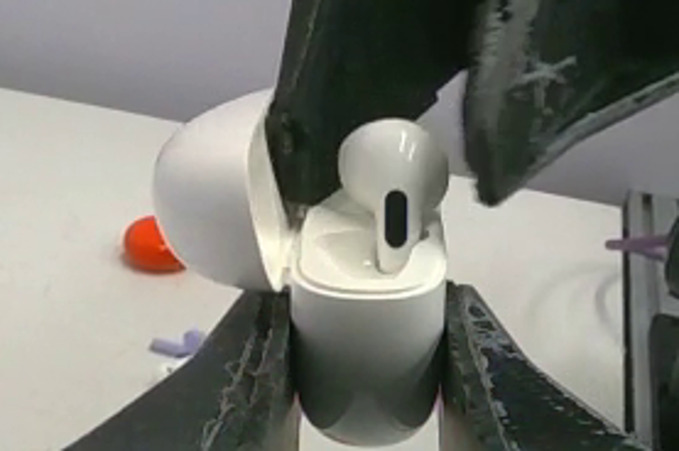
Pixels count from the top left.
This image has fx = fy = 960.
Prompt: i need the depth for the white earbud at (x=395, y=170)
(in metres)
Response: 0.129

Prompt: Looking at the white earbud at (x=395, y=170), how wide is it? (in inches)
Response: 0.5

